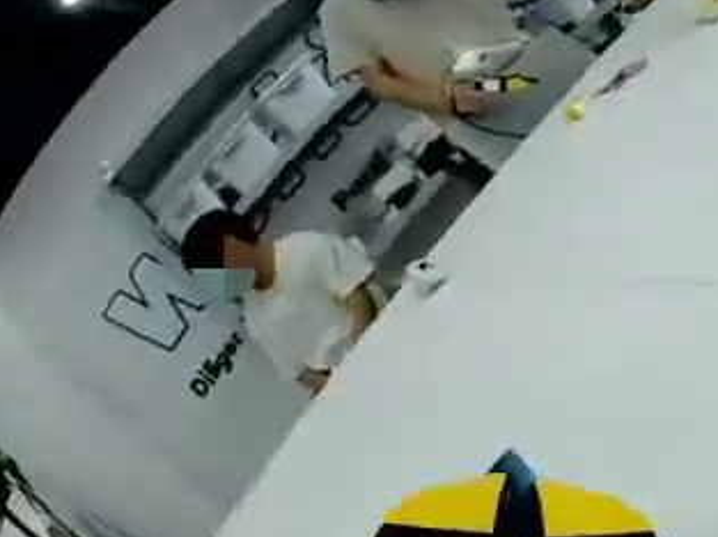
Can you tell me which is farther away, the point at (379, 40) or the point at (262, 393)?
The point at (262, 393).
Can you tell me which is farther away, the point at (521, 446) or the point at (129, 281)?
The point at (129, 281).
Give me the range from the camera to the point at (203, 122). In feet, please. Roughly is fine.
8 feet.
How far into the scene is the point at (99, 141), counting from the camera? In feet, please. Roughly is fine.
8 feet.
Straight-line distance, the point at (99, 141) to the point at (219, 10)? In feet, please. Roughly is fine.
3 feet.
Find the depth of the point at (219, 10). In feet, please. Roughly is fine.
8 feet.
